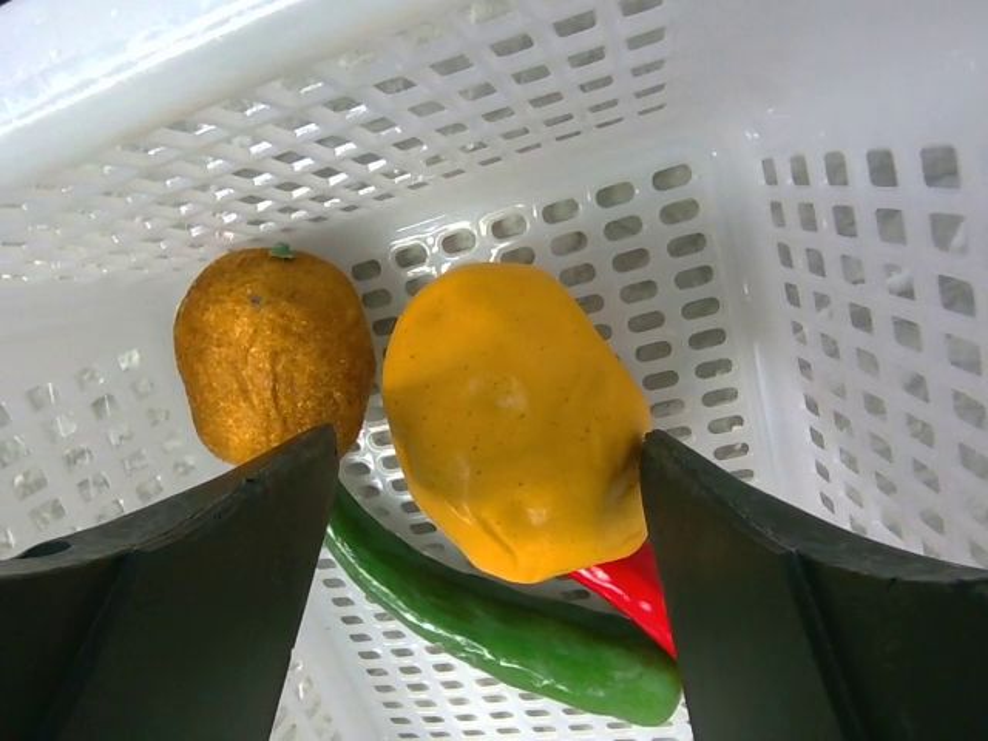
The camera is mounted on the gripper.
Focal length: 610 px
**Question:** how far is the hand from the yellow-brown fruit at pixel (x=275, y=362) at the finger tips
In meters, please. Number only.
**Answer:** 0.060

**Question:** How far apart sideways are the gripper tips and the white basket at pixel (x=749, y=181), and in what direction? In meters, please. Number only. Positive means right.
**Answer:** 0.068

**Question:** Distance from the end of the fingers to the yellow fruit at pixel (x=519, y=417), please. In meters, please. Number only.
**Answer:** 0.022

